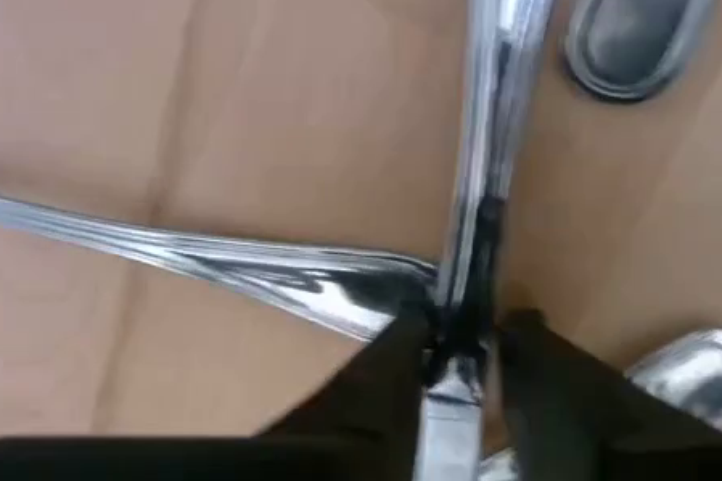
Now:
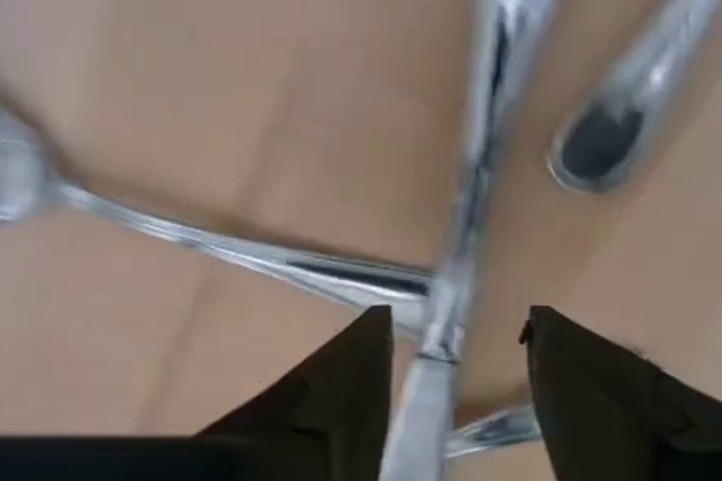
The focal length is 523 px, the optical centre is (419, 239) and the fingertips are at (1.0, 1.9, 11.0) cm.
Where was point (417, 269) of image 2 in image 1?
[408, 256]
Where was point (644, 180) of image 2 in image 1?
[713, 74]
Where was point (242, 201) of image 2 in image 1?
[157, 181]
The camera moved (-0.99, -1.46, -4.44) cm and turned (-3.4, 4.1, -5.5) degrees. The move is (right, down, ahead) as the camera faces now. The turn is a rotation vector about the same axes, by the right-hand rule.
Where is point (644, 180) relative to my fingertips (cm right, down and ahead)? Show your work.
Same point in image 1: (713, 74)
Lens distortion: small
Without the rotation = (713, 74) rotated by (3.4, -4.1, 5.5) degrees = (686, 73)
Shift in y = 73 - 180 = -107 px
Pixels from centre = 73 - 239 = -166 px
Depth = (focal length * move down - pixels from centre * move ahead) / shift = (523 * (-1.46) - (-166) * (-4.44)) / (-107) = (-763.58 - 737.04) / (-107) = -1500.62 / (-107) = 14.0 cm
Right of the camera = (x - centre x) * depth / focal length = (644 - 419) * 14.0 / 523 = 6.0 cm
Down from the camera = (y - centre y) * depth / focal length = (180 - 239) * 14.0 / 523 = -1.6 cm
Offset = (right, down, depth) - fingertips = (6.0, -1.6, 14.0) - (1.0, 1.9, 11.0) = (5.0, -3.5, 3.0) cm
Between the fingers? no
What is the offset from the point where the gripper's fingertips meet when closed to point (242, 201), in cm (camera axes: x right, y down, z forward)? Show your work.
Same point in image 1: (157, 181)
Lens distortion: small
Without the rotation = (157, 181) rotated by (3.4, -4.1, 5.5) degrees = (114, 118)
Shift in x = 114 - 242 = -128 px
Pixels from centre = 114 - 419 = -305 px
Depth = (focal length * move right - pixels from centre * move ahead) / shift = (523 * (-0.99) - (-305) * (-4.44)) / (-128) = (-517.77 - 1354.2) / (-128) = -1871.97 / (-128) = 14.6 cm
Right of the camera = (x - centre x) * depth / focal length = (242 - 419) * 14.6 / 523 = -4.9 cm
Down from the camera = (y - centre y) * depth / focal length = (201 - 239) * 14.6 / 523 = -1.1 cm
Offset = (right, down, depth) - fingertips = (-4.9, -1.1, 14.6) - (1.0, 1.9, 11.0) = (-5.9, -3.0, 3.6) cm
Between the fingers? no
